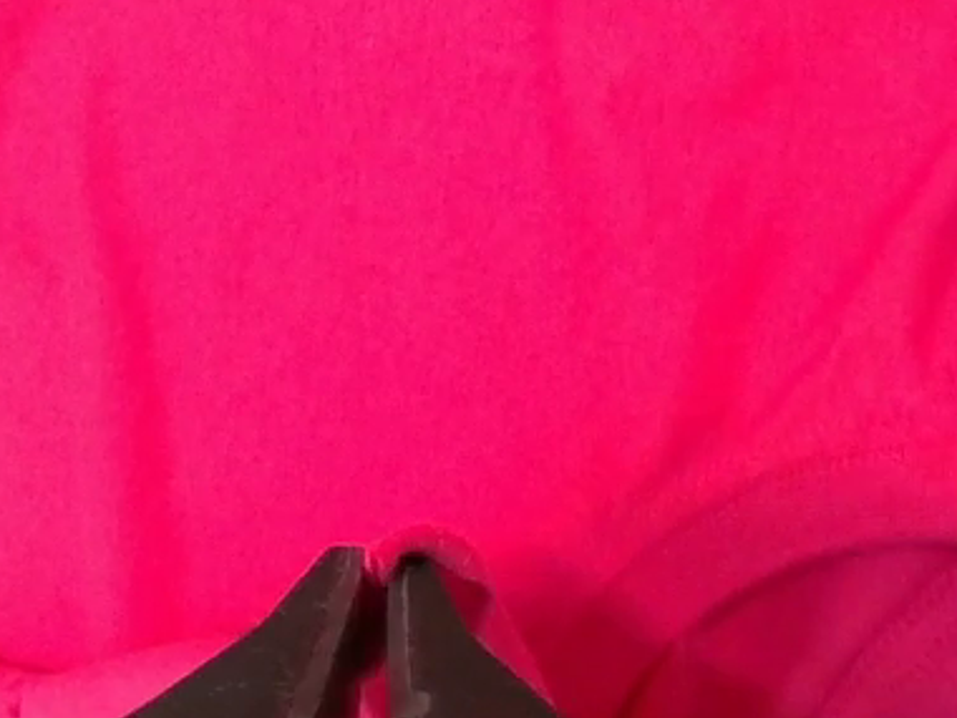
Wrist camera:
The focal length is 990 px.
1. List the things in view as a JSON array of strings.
["pink fabric garment", "dark gripper jaws"]
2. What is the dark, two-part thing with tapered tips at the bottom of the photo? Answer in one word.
Gripper
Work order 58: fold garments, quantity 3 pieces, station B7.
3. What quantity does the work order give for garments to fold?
3 pieces
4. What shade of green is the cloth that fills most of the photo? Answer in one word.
Pink
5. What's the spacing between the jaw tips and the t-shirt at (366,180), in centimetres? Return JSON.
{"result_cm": 12.5}
